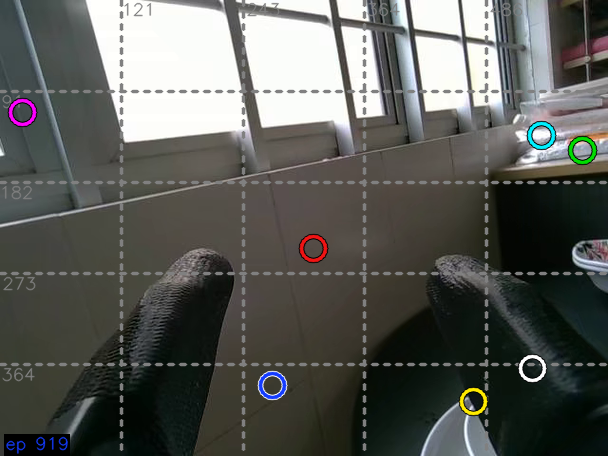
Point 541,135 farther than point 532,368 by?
About 730 mm.
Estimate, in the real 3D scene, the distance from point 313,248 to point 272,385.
About 155 mm apart.
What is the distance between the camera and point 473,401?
82 mm or so.
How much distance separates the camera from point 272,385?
414 mm, roughly.
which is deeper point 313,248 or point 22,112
Point 313,248.
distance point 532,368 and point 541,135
About 883 mm apart.
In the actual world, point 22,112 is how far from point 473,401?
Estimated: 399 mm.
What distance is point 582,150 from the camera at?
727 mm or so.
